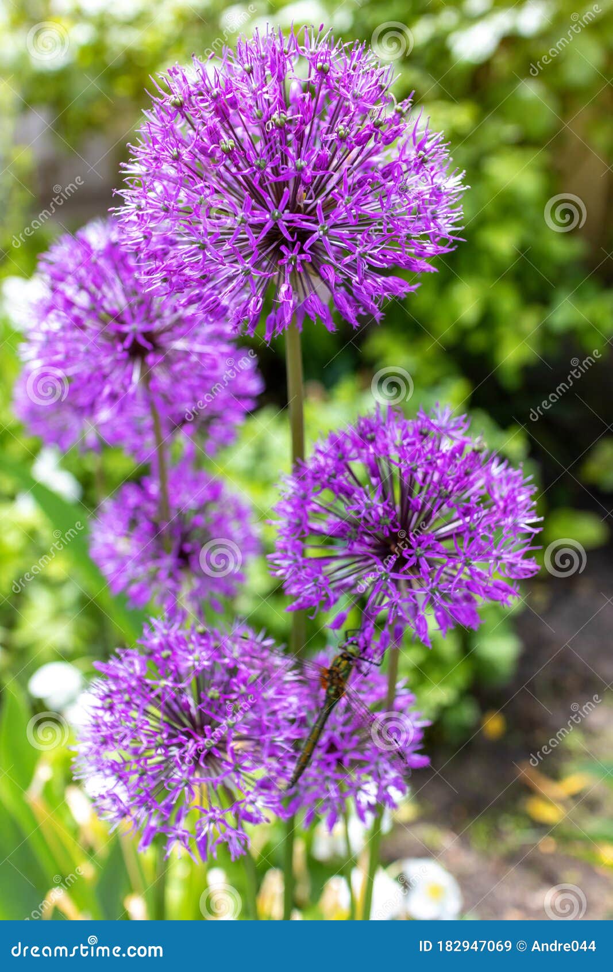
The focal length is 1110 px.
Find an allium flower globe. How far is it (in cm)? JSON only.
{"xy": [288, 184], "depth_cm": 36.1}
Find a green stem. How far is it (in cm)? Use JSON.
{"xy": [297, 618], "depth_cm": 40.6}
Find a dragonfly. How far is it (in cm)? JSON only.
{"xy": [351, 697], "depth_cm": 39.7}
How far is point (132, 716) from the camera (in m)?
0.391
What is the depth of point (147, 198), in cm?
36.3
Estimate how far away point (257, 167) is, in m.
0.350
